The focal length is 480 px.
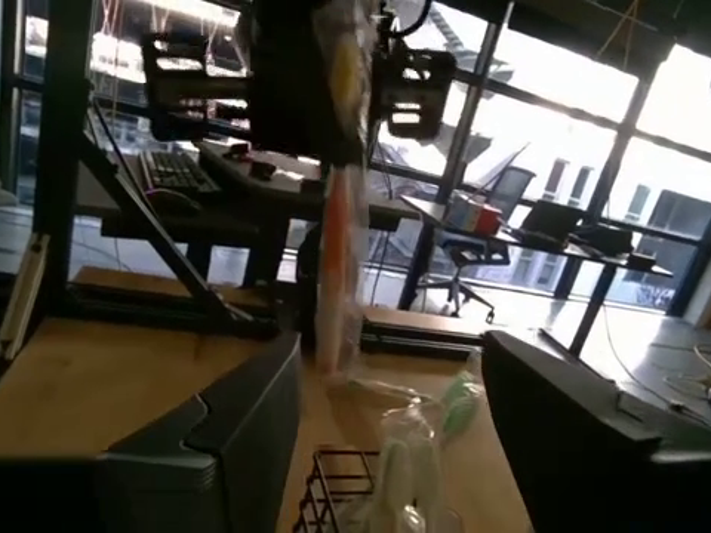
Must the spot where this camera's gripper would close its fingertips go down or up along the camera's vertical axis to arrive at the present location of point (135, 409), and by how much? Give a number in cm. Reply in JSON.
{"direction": "down", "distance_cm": 12.7}

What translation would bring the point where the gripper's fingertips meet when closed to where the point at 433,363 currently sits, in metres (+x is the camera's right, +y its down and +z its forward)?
(0.114, 0.136, 0.654)

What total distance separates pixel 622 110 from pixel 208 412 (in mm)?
4492

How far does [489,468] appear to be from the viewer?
542 mm

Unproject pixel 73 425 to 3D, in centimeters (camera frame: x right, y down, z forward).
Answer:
(-26.2, 14.8, 44.0)

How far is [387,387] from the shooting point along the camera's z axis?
0.651 metres

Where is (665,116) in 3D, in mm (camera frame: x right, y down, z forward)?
(2524, -1223, 3844)

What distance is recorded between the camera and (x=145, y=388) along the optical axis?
1.696 ft

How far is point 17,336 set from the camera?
0.515 m

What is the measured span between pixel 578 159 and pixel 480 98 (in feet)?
3.261

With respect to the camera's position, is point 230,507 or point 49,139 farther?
point 49,139

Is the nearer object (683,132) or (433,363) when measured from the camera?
(433,363)

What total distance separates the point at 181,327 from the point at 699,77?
459.2cm

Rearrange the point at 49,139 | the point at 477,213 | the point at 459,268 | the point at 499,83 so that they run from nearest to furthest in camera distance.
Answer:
the point at 49,139
the point at 477,213
the point at 459,268
the point at 499,83

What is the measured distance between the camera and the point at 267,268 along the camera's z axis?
102.4 centimetres

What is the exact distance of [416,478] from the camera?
23.2 cm

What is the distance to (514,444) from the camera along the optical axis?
0.291 feet

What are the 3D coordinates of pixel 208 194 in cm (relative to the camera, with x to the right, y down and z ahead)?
(-31.8, -15.6, 103.1)

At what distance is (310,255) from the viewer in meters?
0.685

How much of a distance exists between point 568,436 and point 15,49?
11.798ft

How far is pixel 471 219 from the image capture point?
2.361 m

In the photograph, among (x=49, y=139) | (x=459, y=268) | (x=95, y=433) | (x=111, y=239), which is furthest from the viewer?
(x=459, y=268)

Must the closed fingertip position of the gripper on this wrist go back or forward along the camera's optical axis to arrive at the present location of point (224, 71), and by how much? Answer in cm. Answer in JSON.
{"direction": "forward", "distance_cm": 14.9}

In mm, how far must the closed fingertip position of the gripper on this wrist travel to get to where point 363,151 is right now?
136

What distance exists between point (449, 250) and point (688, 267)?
2689 mm

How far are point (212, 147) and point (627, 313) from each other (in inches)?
174.67

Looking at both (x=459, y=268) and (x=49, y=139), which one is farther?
(x=459, y=268)
